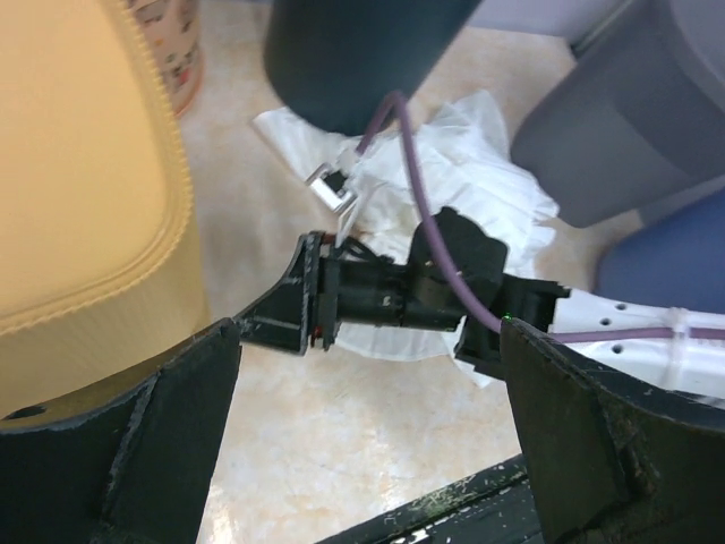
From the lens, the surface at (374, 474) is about 502 millimetres away.
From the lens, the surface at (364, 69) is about 501 millimetres away.
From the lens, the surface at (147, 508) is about 88 millimetres away.
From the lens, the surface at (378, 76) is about 512 millimetres away.
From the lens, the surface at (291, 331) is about 370 millimetres away.
